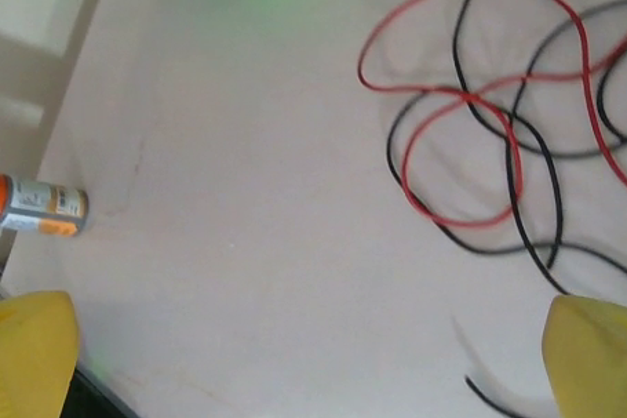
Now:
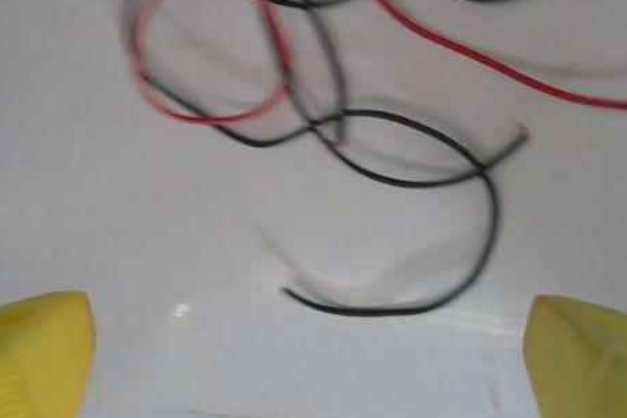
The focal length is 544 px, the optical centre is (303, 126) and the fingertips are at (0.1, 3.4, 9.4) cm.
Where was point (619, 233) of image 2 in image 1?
out of view
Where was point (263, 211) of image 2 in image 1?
[463, 307]
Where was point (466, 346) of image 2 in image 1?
out of view
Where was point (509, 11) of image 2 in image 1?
out of view
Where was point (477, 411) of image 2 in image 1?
out of view
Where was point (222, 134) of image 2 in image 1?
[444, 234]
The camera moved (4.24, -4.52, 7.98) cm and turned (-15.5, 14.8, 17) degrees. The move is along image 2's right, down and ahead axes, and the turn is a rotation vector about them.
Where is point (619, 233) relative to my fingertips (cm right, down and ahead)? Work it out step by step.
Same point in image 1: out of view, so can't triangulate
Depth: about 20.6 cm
Right of the camera = (x - centre x) * depth / focal length = (619 - 303) * 20.6 / 544 = 12.0 cm
Down from the camera = (y - centre y) * depth / focal length = (233 - 126) * 20.6 / 544 = 4.1 cm
From the fingertips = (right, down, depth) - fingertips = (12.0, 4.1, 20.6) - (0.1, 3.4, 9.4) = (11.9, 0.7, 11.2) cm
Between the fingers? no
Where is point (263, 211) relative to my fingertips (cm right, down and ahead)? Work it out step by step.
Same point in image 1: (463, 307)
Lens distortion: small
With the camera's turn undone = (463, 307) rotated by (15.5, -14.8, -17) degrees = (337, 121)
Disparity in y = 121 - 211 = -90 px
Pixels from centre = 121 - 126 = -5 px
Depth = (focal length * move down - pixels from centre * move ahead) / disparity = (544 * (-4.52) - (-5) * 7.98) / (-90) = (-2458.88 - (-39.9)) / (-90) = -2418.98 / (-90) = 26.9 cm
Right of the camera = (x - centre x) * depth / focal length = (263 - 303) * 26.9 / 544 = -2.0 cm
Down from the camera = (y - centre y) * depth / focal length = (211 - 126) * 26.9 / 544 = 4.2 cm
From the fingertips = (right, down, depth) - fingertips = (-2.0, 4.2, 26.9) - (0.1, 3.4, 9.4) = (-2.1, 0.8, 17.5) cm
Between the fingers? no
